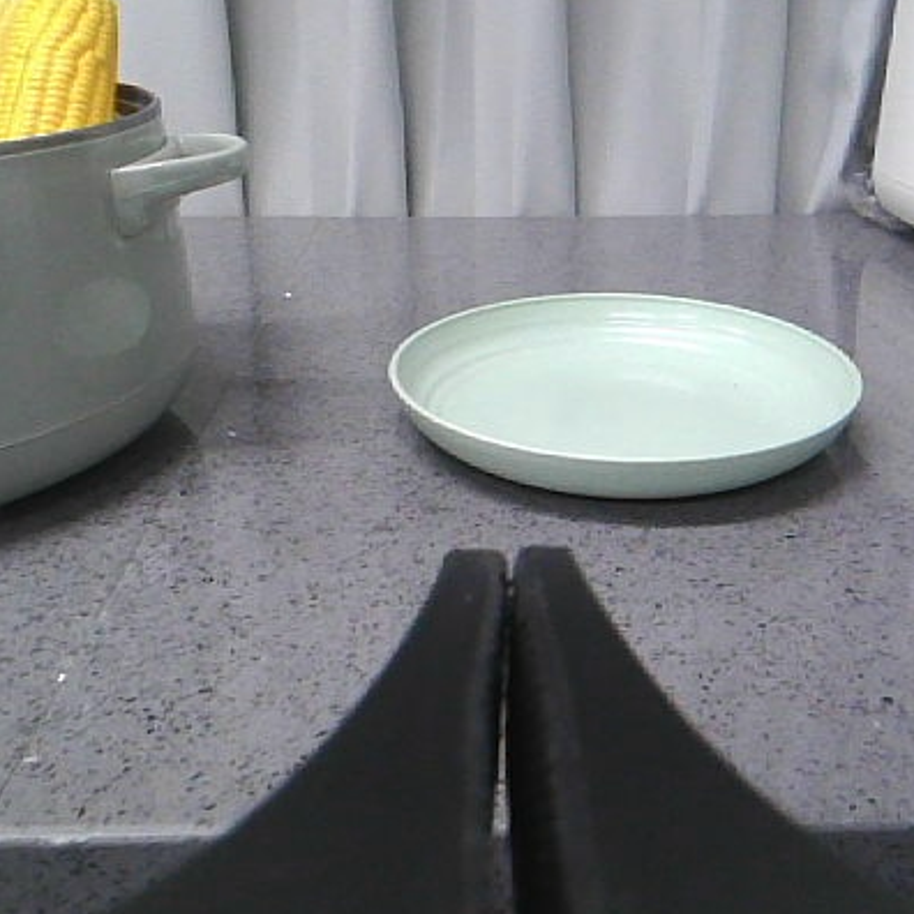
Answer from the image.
Say whether the cream plate is less than 220 millimetres from the pincer tips.
Answer: No
